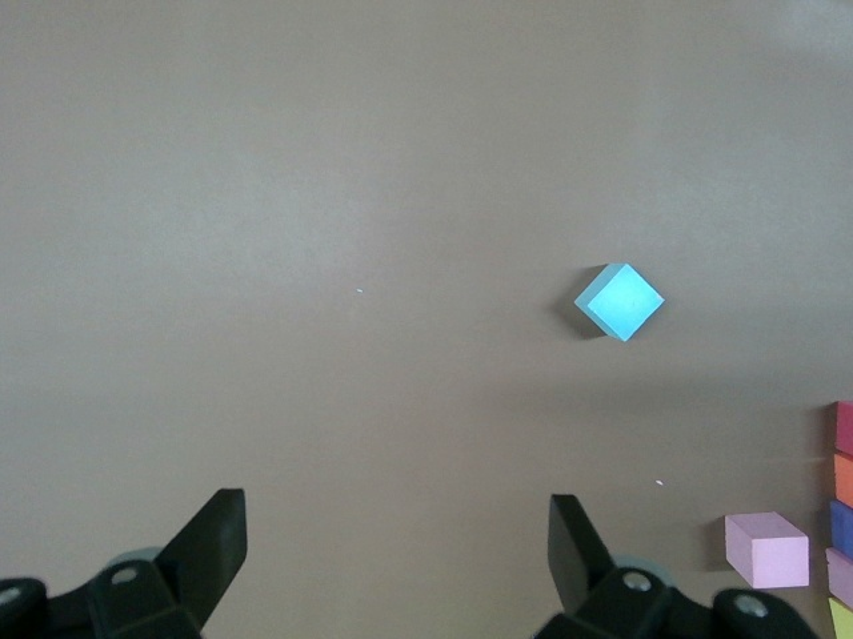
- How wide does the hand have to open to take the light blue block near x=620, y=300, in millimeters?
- 69 millimetres
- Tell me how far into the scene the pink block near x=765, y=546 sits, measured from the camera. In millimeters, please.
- 579 millimetres
